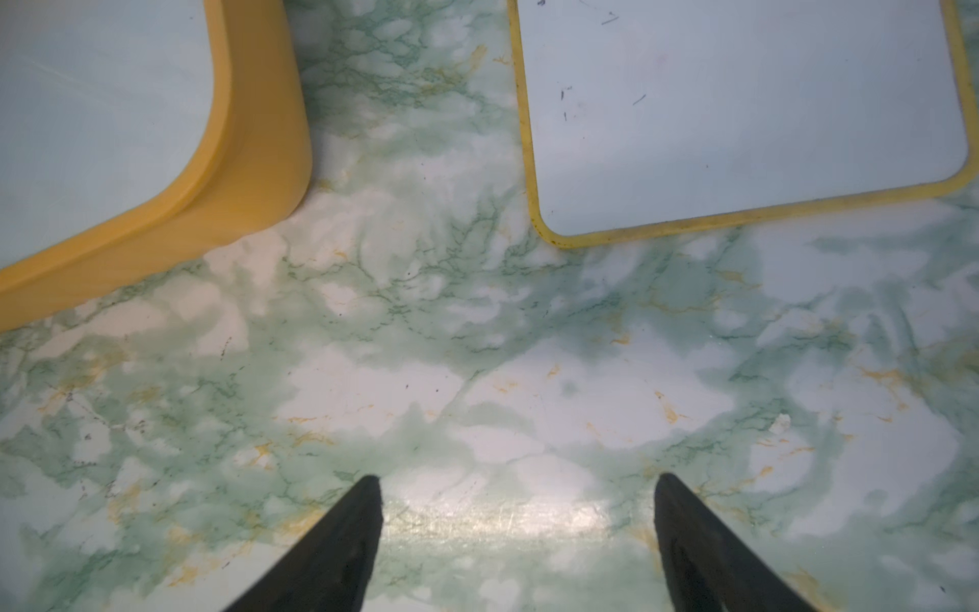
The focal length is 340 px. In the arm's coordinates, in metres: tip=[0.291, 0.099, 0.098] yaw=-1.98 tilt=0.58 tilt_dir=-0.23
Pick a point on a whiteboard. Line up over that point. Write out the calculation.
Whiteboard: pixel (705, 107)
Where the gripper would land: (527, 422)
Error right in the picture: about 0.093 m
Error up in the picture: about 0.153 m
Picture right, in the arm's axes = (cos(yaw), sin(yaw)) = (cos(-1.98), sin(-1.98)) = (-0.398, -0.917)
Picture up, in the arm's axes = (-sin(yaw), cos(yaw)) = (0.917, -0.398)
Move = error right * picture right + error up * picture up = 0.093 * (-0.398, -0.917) + 0.153 * (0.917, -0.398) = (0.103, -0.146) m
New position = tip + move = (0.291, 0.099) + (0.103, -0.146) = (0.394, -0.047) m
Distance to move = sqrt(0.103^2 + (-0.146)^2) = 0.179 m
Lined up before the move (within 0.02 m)? 0.179 >= 0.02, so no
